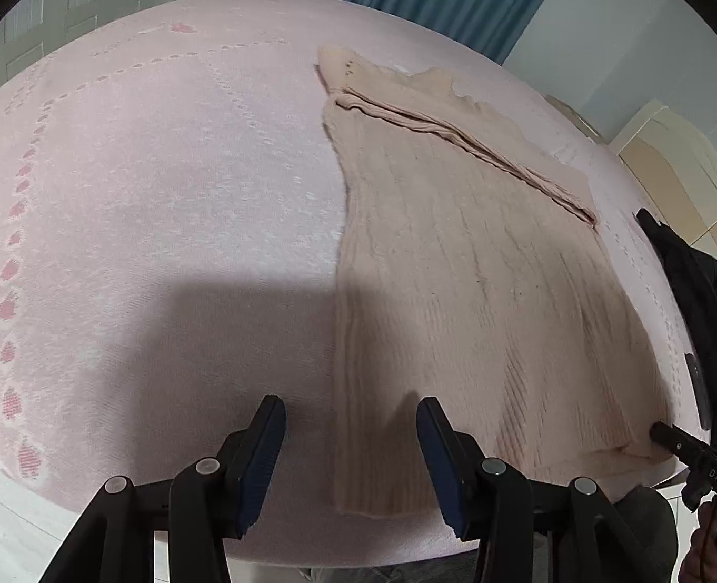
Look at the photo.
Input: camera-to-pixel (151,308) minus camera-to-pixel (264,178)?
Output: approx. -62mm
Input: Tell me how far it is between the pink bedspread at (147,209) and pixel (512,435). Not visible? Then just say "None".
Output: approx. 218mm
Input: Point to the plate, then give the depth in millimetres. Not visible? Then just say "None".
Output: None
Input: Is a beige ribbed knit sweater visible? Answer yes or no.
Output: yes
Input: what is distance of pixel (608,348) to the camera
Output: approx. 206mm
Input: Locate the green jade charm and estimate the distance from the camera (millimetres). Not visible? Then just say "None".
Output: None
